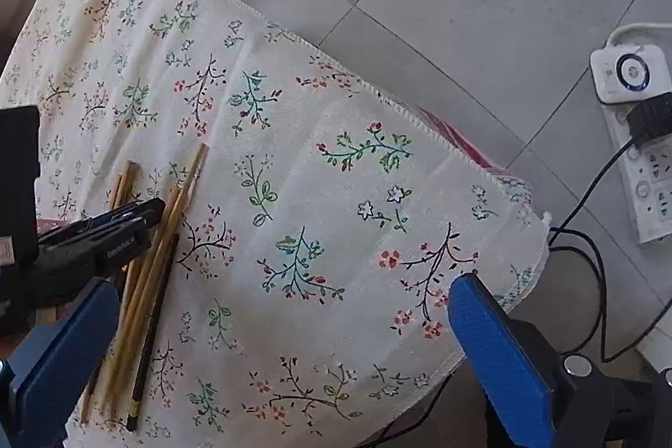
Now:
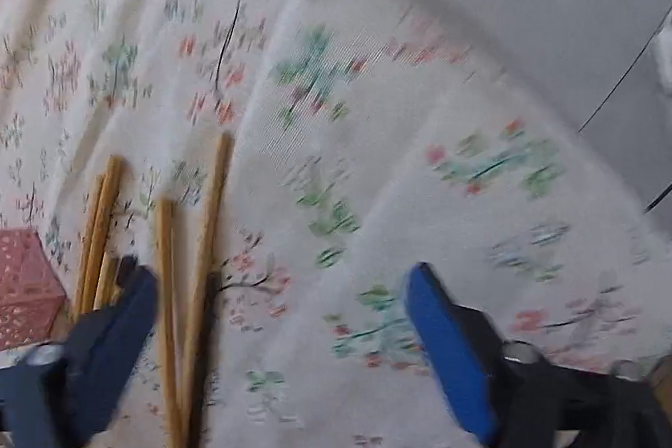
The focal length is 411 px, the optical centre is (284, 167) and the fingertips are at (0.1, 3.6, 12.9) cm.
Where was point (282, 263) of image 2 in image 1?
[231, 227]
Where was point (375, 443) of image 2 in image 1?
[293, 363]
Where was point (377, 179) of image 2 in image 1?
[287, 165]
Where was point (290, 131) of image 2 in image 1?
[237, 139]
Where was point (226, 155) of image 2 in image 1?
[201, 157]
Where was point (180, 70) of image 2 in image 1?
[174, 101]
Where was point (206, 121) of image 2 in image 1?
[190, 135]
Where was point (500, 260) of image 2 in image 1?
[366, 215]
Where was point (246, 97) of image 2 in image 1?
[213, 118]
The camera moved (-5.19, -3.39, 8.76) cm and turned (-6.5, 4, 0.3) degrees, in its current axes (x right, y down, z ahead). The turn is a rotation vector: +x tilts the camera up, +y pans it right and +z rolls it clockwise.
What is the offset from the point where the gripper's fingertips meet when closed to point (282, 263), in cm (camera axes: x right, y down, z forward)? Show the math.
In image 1: (231, 227)
Lens distortion: small
Without the rotation = (231, 227) rotated by (6.5, -4, -0.3) degrees = (202, 181)
Parallax in y = 181 - 263 = -82 px
Pixels from centre = 181 - 167 = 14 px
Depth = (focal length · move down - pixels from centre · move ahead) / parallax = (411 · (-3.39) - 14 · 8.76) / (-82) = (-1393.29 - 122.64) / (-82) = -1515.93 / (-82) = 18.5 cm
Right of the camera = (x - centre x) · depth / focal length = (282 - 284) · 18.5 / 411 = -0.1 cm
Down from the camera = (y - centre y) · depth / focal length = (263 - 167) · 18.5 / 411 = 4.3 cm
Offset = (right, down, depth) - fingertips = (-0.1, 4.3, 18.5) - (0.1, 3.6, 12.9) = (-0.2, 0.7, 5.6) cm
Between the fingers? no
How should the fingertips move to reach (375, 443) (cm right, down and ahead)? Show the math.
In image 1: (293, 363)
Lens distortion: too large to triangulate
Depth ≈ 15.4 cm
Right of the camera ≈ 4.2 cm
Down from the camera ≈ 12.7 cm
Offset = (right, down, depth) - fingertips = (4.2, 12.7, 15.4) - (0.1, 3.6, 12.9) = (4.1, 9.1, 2.5) cm
Between the fingers? no
